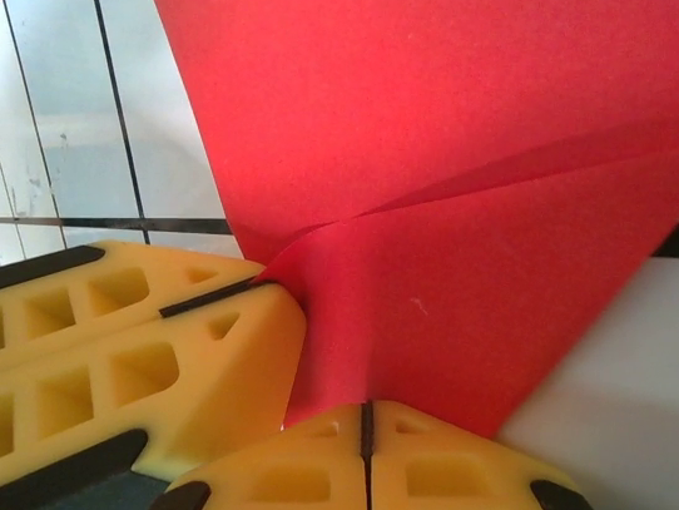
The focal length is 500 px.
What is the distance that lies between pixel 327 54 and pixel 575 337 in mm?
56

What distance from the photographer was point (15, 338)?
0.282 feet

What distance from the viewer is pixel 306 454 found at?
0.071 m

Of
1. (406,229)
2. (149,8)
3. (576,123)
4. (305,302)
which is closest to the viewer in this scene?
(576,123)

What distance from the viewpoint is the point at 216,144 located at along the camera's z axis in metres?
0.110

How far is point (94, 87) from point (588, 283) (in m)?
0.160

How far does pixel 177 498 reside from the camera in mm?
62

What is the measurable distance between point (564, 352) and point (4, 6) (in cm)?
25.7

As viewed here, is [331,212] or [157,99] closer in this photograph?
[331,212]

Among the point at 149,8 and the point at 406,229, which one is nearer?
the point at 406,229

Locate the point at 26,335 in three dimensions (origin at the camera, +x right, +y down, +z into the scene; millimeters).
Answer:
(-54, 14, 87)

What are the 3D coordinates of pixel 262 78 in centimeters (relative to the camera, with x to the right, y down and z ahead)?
(-1.4, -3.3, 9.3)

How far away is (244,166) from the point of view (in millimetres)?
104

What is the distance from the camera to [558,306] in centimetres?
6.2

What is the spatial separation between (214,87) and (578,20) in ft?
0.246

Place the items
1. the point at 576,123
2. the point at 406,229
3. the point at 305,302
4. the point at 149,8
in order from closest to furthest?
1. the point at 576,123
2. the point at 406,229
3. the point at 305,302
4. the point at 149,8

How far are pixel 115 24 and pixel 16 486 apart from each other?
12.0 cm

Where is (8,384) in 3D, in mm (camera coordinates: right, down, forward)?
(-52, 20, 79)

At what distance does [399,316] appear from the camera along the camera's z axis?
81mm

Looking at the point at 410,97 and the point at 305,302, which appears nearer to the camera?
the point at 410,97

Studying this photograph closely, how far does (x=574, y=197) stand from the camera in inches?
2.22

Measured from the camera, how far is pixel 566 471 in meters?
0.068
